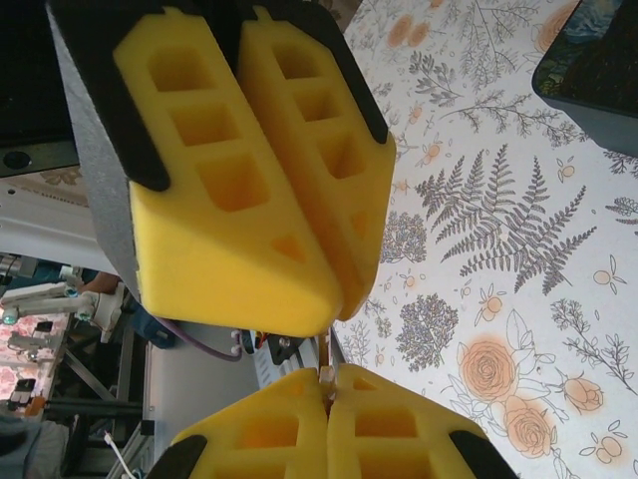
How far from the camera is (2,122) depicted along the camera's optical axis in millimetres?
97

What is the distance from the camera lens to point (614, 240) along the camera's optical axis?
0.720 feet

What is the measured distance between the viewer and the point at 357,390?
0.256 ft

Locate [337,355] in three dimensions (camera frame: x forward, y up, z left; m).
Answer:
(0.384, -0.115, -0.015)

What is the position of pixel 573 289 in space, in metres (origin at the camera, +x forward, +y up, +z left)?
(0.230, -0.030, -0.150)

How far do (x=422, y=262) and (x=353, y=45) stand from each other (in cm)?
36.3

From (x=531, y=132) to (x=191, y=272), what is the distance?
29.1cm

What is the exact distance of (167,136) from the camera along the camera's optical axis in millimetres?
62

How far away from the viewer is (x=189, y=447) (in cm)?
6.0

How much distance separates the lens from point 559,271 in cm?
23.9

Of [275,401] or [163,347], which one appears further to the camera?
[163,347]

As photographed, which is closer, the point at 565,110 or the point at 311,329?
the point at 311,329

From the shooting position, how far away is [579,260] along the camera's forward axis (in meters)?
0.23

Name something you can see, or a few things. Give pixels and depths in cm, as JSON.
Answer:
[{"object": "key", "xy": [324, 357], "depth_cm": 8.9}]

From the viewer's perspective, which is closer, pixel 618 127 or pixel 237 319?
pixel 237 319

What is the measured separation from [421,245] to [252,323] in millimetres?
287

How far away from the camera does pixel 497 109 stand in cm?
31.1

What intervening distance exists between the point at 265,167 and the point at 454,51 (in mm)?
374
